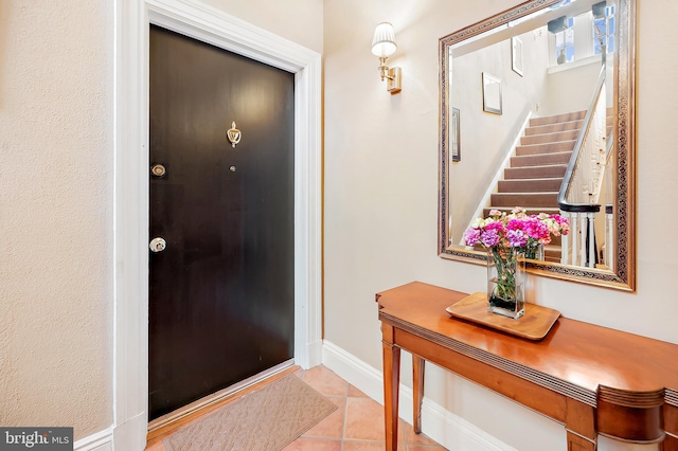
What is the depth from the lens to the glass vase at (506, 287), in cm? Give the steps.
Edges: (506, 247), (507, 317)
Real size parallel to the image plane ≈ 24.5 cm
Size in pixels = √((507 - 506)² + (317 - 247)²) = 70 px
Focal length ≈ 300 px
Depth = focal length · real size / size in pixels = 300 · 24.5 / 70 = 105.0 cm
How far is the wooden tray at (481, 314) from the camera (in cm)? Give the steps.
Edges: (452, 303), (550, 330)
Real size parallel to the image plane ≈ 34.4 cm
Size in pixels = √((550 - 452)² + (330 - 303)²) = 102 px
Depth = focal length · real size / size in pixels = 300 · 34.4 / 102 = 101.2 cm
